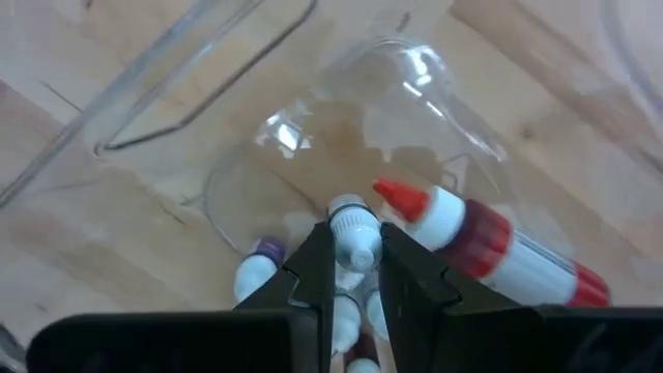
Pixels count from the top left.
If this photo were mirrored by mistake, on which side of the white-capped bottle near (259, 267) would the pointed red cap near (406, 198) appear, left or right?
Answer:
left
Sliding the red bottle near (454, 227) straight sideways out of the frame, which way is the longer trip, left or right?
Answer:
left
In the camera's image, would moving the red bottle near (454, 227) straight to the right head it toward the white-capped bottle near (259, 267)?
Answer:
no
